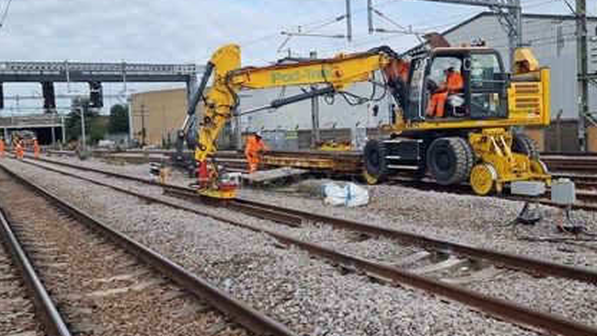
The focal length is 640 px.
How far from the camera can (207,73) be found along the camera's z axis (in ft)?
55.8

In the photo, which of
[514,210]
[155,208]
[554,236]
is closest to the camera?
[554,236]

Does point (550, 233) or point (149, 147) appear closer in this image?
point (550, 233)

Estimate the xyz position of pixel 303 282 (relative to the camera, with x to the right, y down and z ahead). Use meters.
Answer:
(0.06, 1.24, 7.06)

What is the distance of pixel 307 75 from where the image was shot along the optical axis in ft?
57.3

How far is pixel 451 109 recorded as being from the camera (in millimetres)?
15021

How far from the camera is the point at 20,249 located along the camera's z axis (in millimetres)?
9989

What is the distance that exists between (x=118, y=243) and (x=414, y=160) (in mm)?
8204

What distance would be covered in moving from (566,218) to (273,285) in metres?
5.33

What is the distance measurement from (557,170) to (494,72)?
583cm

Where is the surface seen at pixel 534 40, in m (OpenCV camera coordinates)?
(15.90, -8.55, 42.62)

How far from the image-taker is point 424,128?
15385 mm

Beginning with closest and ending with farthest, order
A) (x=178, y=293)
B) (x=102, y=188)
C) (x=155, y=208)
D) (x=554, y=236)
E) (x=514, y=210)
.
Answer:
(x=178, y=293) < (x=554, y=236) < (x=514, y=210) < (x=155, y=208) < (x=102, y=188)

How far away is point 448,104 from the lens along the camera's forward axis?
1504 centimetres

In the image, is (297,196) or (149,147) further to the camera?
(149,147)

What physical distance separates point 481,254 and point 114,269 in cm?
489

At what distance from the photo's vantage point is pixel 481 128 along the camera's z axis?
14888 millimetres

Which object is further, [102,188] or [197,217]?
[102,188]

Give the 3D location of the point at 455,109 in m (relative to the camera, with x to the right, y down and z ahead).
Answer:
(3.67, -1.36, 14.89)

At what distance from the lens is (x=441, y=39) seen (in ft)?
52.2

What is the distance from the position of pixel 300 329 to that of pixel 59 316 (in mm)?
2353

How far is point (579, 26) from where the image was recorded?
26508mm

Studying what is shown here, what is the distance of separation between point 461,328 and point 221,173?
436 inches
